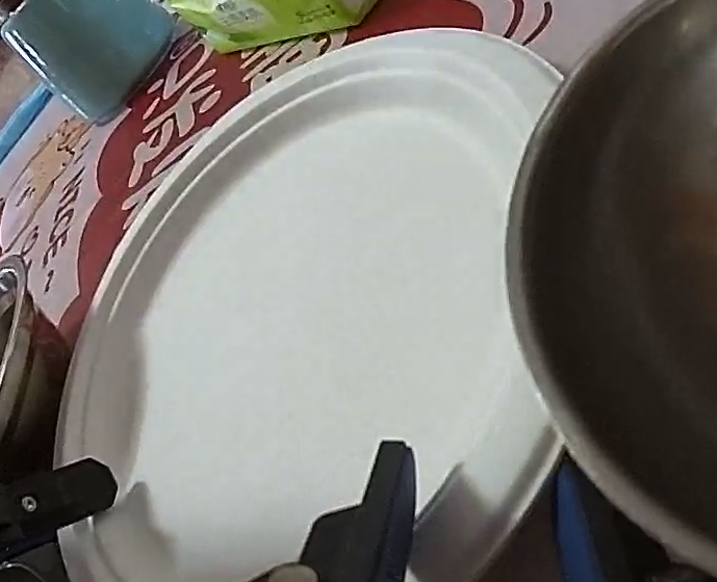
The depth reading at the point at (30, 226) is 19.3 inches.
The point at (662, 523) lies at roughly 2.3 inches from the camera.
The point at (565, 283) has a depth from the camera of 3.4 inches.
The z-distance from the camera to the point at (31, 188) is 22.0 inches.
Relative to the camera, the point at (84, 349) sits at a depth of 10.1 inches.
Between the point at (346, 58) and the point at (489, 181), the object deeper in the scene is the point at (346, 58).
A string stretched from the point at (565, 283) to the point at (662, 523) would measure 1.5 inches.
